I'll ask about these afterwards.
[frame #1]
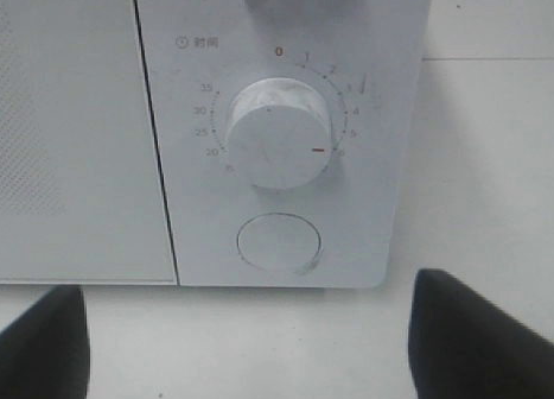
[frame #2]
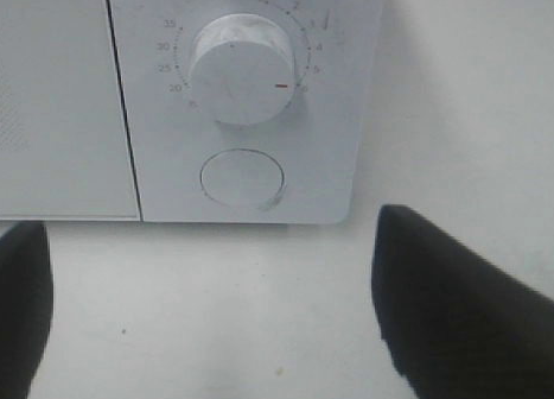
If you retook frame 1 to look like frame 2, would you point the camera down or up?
down
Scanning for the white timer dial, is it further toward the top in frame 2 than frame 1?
yes
